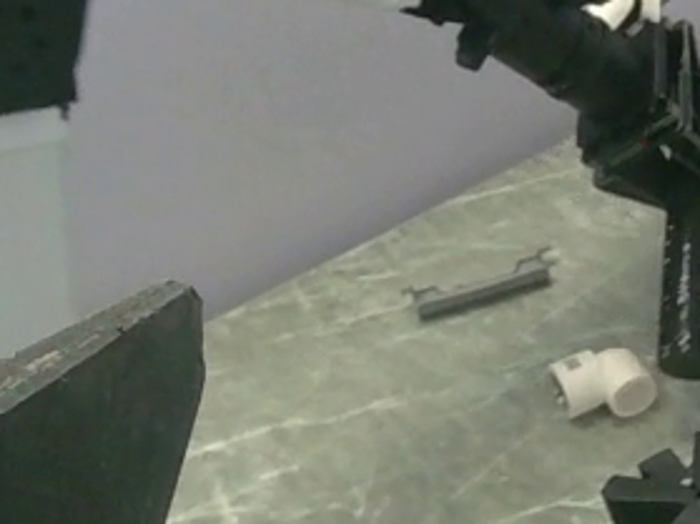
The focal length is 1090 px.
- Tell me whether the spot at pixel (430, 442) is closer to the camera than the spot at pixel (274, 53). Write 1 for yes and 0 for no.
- 1
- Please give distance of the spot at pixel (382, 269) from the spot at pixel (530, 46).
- Approximately 31.8 centimetres.
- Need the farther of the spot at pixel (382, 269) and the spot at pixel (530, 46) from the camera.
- The spot at pixel (382, 269) is farther.
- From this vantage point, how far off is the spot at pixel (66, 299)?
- Approximately 55.3 centimetres.
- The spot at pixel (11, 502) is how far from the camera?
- 10.8 centimetres from the camera.
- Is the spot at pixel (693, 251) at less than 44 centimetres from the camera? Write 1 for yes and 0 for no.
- 0
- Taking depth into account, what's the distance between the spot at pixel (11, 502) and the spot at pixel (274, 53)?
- Roughly 78.9 centimetres in a straight line.
